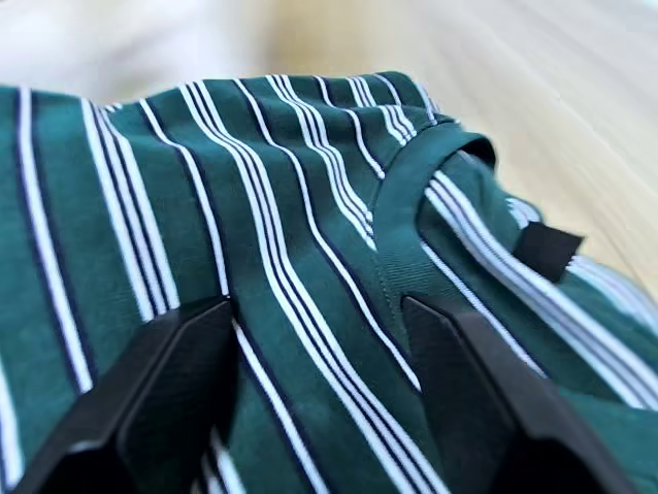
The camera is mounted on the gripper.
[request] Any collar in view? Reply YES or NO.
[reply] YES
[request] What depth would a depth sensor at the camera report for pixel 607,384? A rough figure will do.
[reply] 94 millimeters
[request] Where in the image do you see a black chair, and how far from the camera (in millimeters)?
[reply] no black chair in view
